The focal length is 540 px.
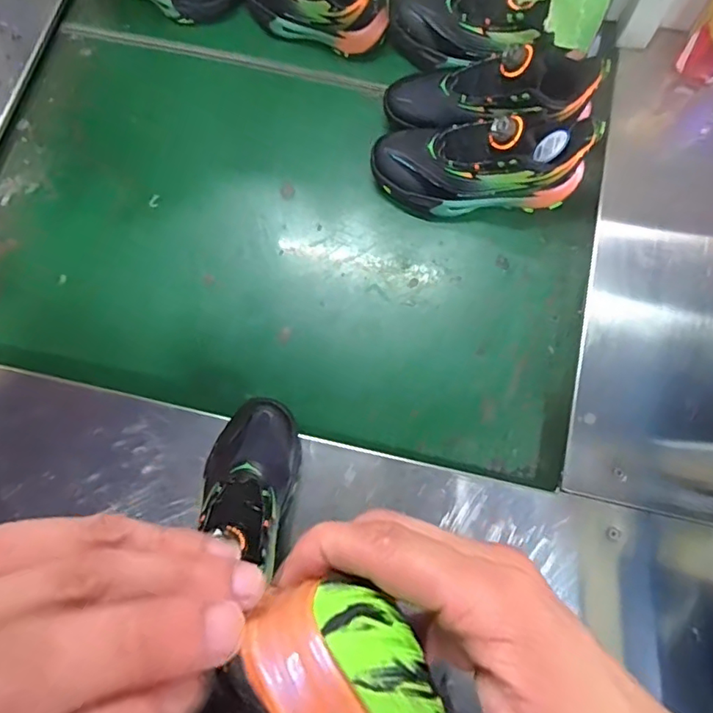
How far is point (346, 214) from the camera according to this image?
0.687 metres

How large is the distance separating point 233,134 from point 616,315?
21.68 inches

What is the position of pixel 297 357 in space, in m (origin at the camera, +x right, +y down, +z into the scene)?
(-0.071, -0.003, 0.671)

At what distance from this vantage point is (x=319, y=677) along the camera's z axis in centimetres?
14.9

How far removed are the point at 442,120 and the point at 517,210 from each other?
0.149 meters

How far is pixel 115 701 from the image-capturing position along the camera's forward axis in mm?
114

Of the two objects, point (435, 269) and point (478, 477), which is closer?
point (478, 477)

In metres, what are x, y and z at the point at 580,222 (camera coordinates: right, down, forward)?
(0.285, -0.173, 0.657)

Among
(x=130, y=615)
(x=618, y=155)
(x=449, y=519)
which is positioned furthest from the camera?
(x=618, y=155)

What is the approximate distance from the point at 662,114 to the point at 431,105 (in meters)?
0.300

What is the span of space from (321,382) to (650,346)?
0.385m

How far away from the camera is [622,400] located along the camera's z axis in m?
0.594

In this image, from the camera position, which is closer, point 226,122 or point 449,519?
point 449,519

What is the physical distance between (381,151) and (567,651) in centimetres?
59.9

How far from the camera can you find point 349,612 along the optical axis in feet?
0.534

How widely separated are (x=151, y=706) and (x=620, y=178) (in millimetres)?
728

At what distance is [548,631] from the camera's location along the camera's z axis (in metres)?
0.157

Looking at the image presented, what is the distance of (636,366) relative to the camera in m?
0.600

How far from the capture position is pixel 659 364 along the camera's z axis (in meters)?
0.600

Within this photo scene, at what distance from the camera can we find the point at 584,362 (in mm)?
603

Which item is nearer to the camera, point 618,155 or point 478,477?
point 478,477

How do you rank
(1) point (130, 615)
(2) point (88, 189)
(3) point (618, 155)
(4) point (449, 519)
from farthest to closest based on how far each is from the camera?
1. (2) point (88, 189)
2. (3) point (618, 155)
3. (4) point (449, 519)
4. (1) point (130, 615)

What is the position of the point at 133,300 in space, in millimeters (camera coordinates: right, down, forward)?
(-279, -75, 684)
